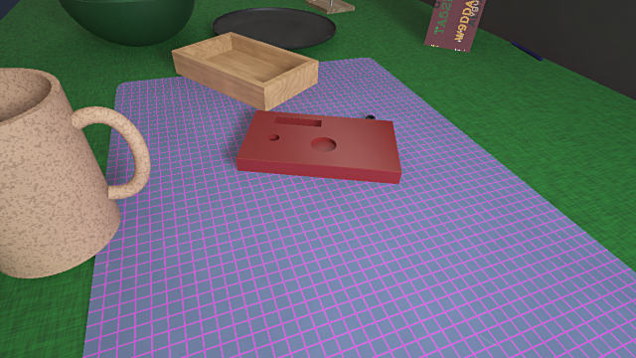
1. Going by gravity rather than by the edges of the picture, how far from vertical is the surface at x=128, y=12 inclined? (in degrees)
about 12 deg
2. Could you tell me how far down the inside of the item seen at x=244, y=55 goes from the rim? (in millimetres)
about 20 mm
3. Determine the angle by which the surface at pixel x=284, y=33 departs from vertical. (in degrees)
about 90 deg
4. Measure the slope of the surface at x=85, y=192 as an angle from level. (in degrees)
about 90 deg
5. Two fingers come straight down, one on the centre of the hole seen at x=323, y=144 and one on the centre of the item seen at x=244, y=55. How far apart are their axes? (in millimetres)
about 190 mm
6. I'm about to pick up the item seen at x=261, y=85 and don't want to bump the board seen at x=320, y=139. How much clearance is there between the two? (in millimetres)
about 20 mm
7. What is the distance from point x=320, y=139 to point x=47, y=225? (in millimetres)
about 215 mm
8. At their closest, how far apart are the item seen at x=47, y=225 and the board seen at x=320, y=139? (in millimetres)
about 72 mm
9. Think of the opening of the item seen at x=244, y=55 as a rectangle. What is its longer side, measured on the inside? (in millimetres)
about 138 mm
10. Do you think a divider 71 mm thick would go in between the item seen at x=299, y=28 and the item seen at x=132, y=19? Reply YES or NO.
NO
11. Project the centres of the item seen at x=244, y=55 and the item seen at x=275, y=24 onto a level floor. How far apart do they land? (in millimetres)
about 186 mm
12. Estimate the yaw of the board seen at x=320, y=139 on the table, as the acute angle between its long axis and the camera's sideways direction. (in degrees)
about 4 deg
